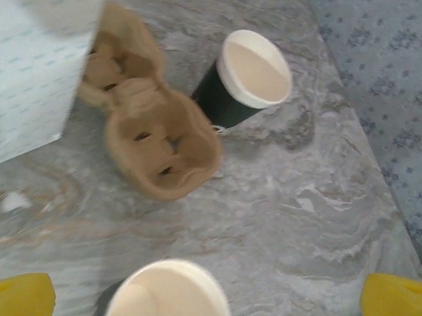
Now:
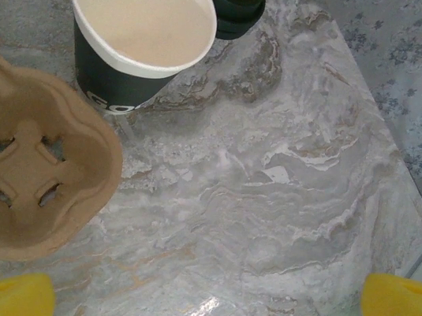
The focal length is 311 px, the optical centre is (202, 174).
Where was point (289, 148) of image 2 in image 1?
[315, 188]
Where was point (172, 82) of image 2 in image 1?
[241, 124]
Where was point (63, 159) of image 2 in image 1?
[175, 153]
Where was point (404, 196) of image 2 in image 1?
[402, 249]
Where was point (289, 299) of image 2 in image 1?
[308, 300]
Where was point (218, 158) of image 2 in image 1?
[266, 181]
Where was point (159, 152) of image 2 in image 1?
[229, 167]
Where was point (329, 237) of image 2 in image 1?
[341, 262]
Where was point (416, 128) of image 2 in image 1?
[413, 199]
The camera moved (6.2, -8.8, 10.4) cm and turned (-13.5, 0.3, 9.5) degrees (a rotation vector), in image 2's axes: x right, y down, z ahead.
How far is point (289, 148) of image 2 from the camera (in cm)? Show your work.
In image 1: (315, 188)
Lens distortion: small
With the camera's turn undone = (315, 188) rotated by (13.5, -0.3, -9.5) degrees = (311, 95)
Shift in y = 95 - 148 = -53 px
Pixels from centre = 95 - 174 = -79 px
Depth = (focal length × move down - pixels from centre × move ahead) / shift = (311 × (-8.8) - (-79) × 10.4) / (-53) = (-2736.8 - (-821.6)) / (-53) = -1915.2 / (-53) = 36.1 cm
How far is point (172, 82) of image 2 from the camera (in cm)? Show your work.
In image 1: (241, 124)
Lens distortion: small
With the camera's turn undone = (241, 124) rotated by (13.5, -0.3, -9.5) degrees = (226, 38)
Shift in x = 226 - 172 = 54 px
Pixels from centre = 226 - 202 = 24 px
Depth = (focal length × move right - pixels from centre × move ahead) / shift = (311 × 6.2 - 24 × 10.4) / 54 = (1928.2 - 249.6) / 54 = 1678.6 / 54 = 31.1 cm
